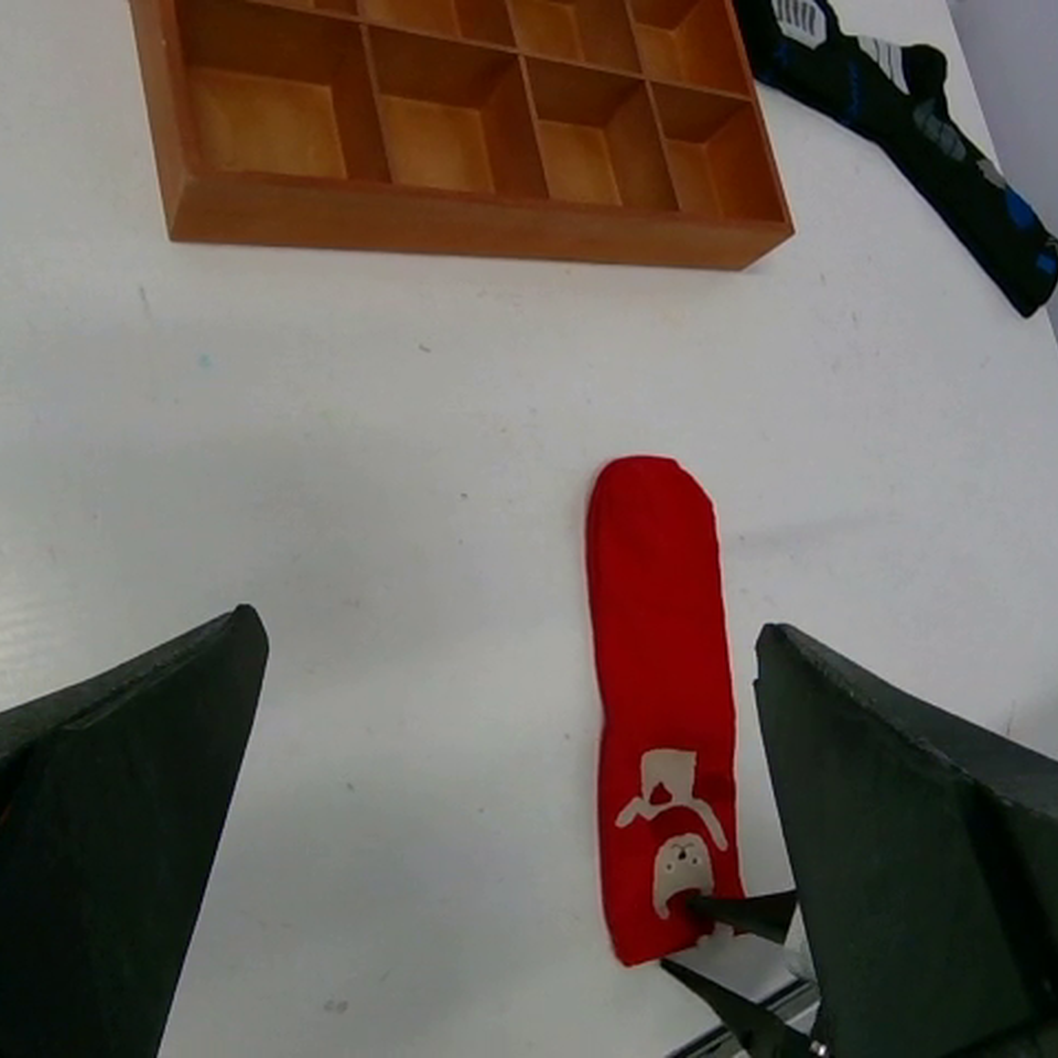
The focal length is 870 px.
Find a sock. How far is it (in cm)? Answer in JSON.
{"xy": [655, 552], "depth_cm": 45.6}
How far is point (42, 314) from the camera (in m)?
0.34
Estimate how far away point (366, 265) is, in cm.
41.7
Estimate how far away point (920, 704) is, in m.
0.11
